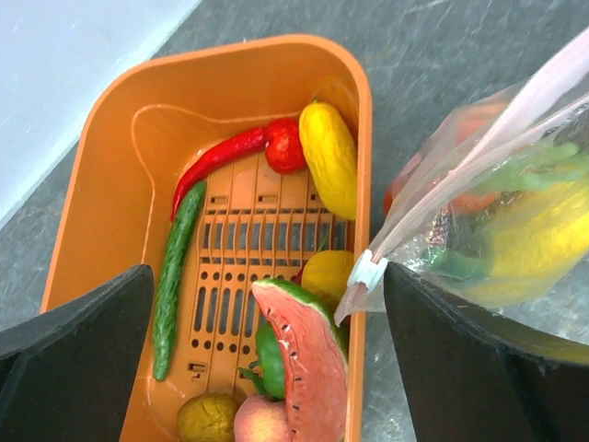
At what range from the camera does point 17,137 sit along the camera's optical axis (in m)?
0.57

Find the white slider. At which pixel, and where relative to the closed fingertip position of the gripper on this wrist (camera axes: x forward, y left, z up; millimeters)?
[366,272], offset (6, -38, -1)

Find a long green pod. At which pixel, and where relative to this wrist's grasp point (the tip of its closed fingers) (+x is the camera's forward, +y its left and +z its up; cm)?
(175, 267), offset (29.5, 12.5, -3.4)

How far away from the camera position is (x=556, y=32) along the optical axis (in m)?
0.44

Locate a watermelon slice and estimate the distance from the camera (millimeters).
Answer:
[304,359], 317 millimeters

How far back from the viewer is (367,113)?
0.949 ft

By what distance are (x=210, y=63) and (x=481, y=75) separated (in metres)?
0.30

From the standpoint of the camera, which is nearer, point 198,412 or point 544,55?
point 198,412

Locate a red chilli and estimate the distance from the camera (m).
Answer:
(221,157), 0.463 m

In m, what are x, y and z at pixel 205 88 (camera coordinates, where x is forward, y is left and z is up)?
(0.398, 0.090, 0.134)

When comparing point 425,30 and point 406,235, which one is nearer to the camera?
point 406,235

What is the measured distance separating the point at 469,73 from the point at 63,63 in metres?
0.54

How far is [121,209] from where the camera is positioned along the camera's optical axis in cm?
41.2

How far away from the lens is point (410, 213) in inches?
5.76

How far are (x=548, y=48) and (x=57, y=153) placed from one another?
0.68 m

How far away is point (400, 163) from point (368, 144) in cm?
17.4

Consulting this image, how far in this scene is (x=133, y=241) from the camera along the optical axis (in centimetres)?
43.1

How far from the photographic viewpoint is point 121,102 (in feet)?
1.28

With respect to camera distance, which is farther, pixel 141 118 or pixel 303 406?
pixel 141 118

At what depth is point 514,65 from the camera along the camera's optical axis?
17.28 inches

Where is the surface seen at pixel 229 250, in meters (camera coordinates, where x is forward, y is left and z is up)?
(0.459, 0.076, -0.035)
